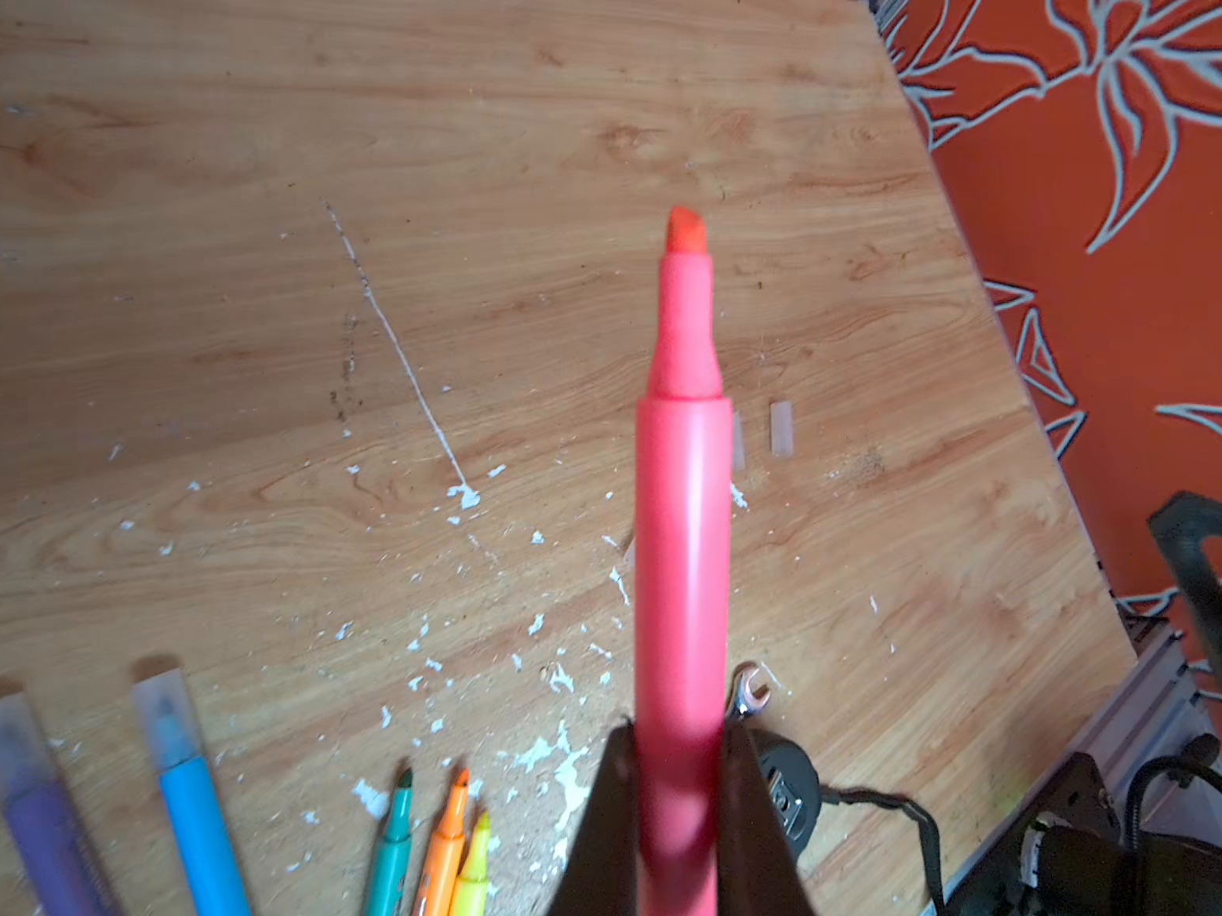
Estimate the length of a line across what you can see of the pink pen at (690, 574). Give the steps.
True size ≈ 1.4 cm
Edges: (635, 573), (728, 575)
Size in the image = √((728 - 635)² + (575 - 573)²) = 93 px
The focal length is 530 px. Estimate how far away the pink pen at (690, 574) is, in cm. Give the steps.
Depth = focal length × true size / size in the image = 530 × 1.4 / 93 = 8.0 cm
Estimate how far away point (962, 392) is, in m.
0.500
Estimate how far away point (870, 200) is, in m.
0.506
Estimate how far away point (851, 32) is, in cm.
55.6
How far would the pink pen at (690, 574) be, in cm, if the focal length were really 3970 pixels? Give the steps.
Depth = focal length × true size / size in the image = 3970 × 1.4 / 93 = 59.8 cm
